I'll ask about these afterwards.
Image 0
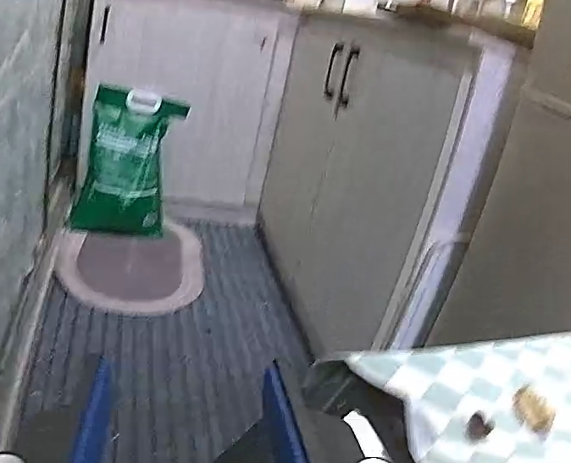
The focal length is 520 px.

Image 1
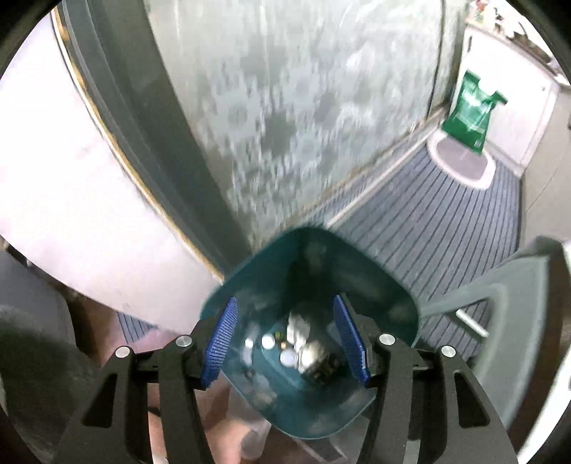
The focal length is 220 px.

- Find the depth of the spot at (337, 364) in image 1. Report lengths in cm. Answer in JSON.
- {"estimate_cm": 42.0}
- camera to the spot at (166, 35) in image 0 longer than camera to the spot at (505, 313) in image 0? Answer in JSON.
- {"estimate": true}
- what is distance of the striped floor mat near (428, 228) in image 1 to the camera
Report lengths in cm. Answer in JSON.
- {"estimate_cm": 58.7}
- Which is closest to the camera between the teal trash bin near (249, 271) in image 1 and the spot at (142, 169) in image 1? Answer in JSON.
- {"estimate": "spot at (142, 169) in image 1"}
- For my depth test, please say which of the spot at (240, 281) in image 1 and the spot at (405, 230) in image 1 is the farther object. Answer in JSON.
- {"estimate": "spot at (405, 230) in image 1"}
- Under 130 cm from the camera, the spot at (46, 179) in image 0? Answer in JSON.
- {"estimate": true}
